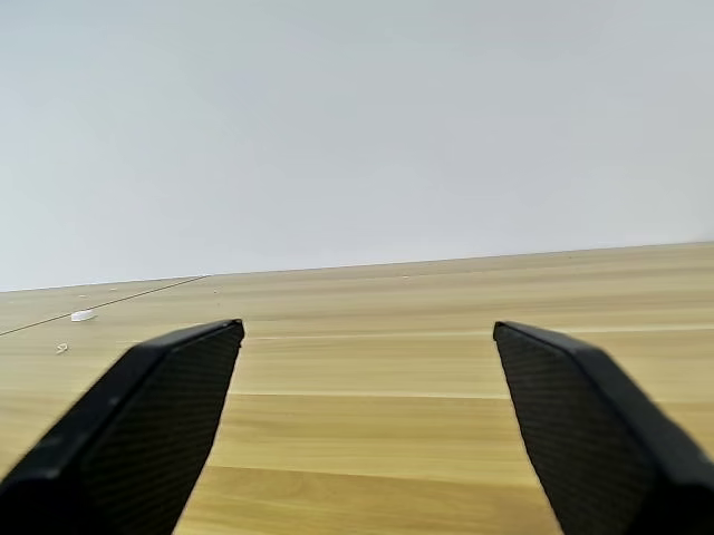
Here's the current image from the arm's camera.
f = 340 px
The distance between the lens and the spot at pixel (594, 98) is 49.1 centimetres.
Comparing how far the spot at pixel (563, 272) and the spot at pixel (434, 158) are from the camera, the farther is the spot at pixel (434, 158).
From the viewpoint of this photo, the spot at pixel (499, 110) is 51.3 centimetres away.
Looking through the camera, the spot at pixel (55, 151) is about 66.4 centimetres away.
